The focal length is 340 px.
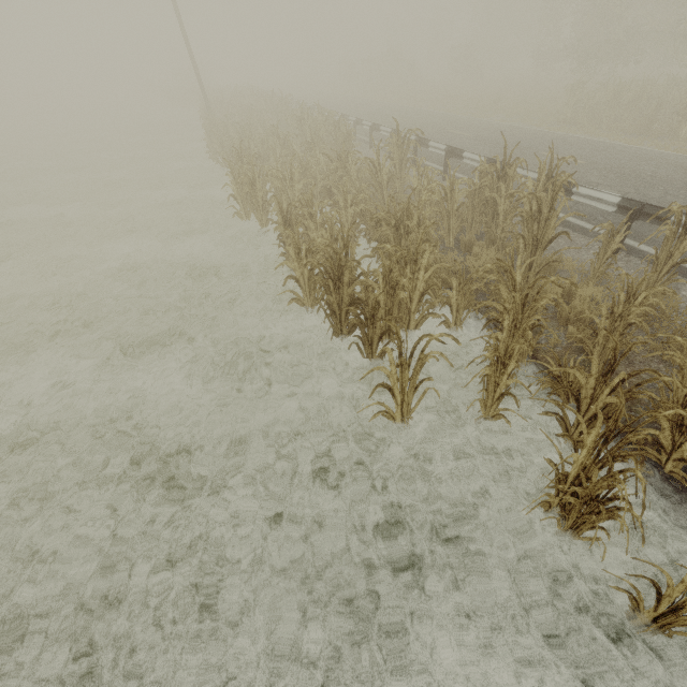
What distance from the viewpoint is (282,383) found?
5.52 m

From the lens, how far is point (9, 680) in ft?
10.0

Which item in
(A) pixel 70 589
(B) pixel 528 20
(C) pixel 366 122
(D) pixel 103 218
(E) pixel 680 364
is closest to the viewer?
(E) pixel 680 364

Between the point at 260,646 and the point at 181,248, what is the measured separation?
9557 mm

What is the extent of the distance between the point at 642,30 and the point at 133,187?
3055 centimetres

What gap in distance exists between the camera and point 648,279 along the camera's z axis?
5.19 m

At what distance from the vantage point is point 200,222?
1136cm

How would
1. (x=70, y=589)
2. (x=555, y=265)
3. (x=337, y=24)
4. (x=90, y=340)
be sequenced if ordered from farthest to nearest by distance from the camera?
(x=337, y=24)
(x=90, y=340)
(x=555, y=265)
(x=70, y=589)

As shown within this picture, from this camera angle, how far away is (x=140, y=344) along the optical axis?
663 cm

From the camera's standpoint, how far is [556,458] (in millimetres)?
4180

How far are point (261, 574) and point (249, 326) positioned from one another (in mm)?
4337

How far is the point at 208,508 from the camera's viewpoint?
4.09m

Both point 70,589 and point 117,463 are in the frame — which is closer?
point 70,589

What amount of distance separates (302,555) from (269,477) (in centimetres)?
102

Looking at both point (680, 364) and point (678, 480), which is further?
point (678, 480)

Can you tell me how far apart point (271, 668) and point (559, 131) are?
2093cm

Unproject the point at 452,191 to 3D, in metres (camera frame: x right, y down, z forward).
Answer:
(2.16, -3.01, 6.81)

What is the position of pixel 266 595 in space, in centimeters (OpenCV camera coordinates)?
(-76, 248, 338)

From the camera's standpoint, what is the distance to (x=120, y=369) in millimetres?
6105

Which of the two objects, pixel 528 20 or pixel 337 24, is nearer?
pixel 528 20

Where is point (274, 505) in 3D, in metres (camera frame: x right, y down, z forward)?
(-0.82, 1.90, 4.05)

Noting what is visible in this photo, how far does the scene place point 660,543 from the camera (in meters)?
3.41

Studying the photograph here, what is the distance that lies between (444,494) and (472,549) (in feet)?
1.96
